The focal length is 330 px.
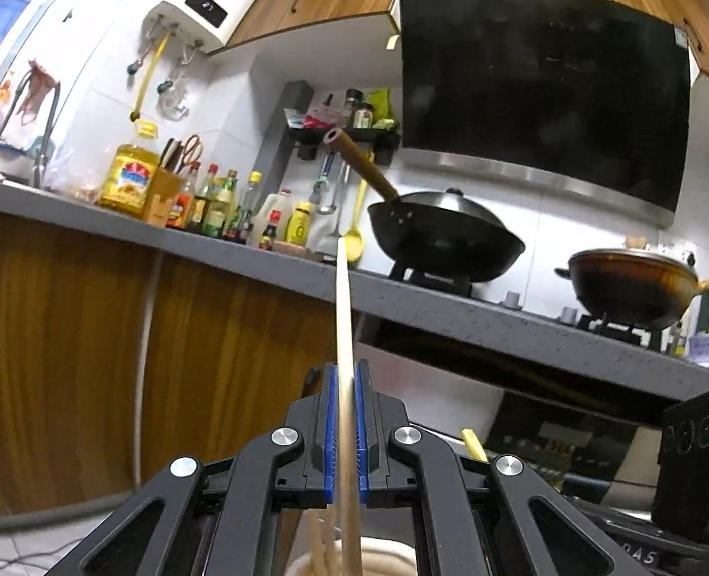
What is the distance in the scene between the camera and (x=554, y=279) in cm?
80.2

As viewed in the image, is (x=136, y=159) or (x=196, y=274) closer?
(x=196, y=274)

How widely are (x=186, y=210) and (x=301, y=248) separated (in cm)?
37.7

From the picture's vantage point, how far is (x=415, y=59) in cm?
77.7

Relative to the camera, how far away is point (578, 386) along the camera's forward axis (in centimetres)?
37.9

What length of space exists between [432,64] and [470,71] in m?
0.111

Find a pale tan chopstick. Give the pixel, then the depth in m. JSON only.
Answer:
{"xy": [344, 323], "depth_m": 0.148}

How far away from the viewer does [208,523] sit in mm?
57

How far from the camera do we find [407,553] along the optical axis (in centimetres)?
12.4

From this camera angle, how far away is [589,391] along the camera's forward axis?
0.363 metres

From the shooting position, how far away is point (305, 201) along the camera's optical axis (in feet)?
3.765

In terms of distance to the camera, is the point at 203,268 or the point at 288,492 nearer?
the point at 288,492

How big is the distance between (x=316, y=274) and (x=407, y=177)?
2.390ft

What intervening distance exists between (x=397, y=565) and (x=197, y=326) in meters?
0.525

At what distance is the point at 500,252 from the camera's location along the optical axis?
59.9 centimetres

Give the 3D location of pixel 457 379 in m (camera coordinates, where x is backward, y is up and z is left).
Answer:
(-0.359, -0.106, -0.121)

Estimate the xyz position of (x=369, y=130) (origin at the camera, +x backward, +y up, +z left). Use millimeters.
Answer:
(-959, 500, -49)

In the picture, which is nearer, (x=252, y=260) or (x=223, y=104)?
(x=252, y=260)
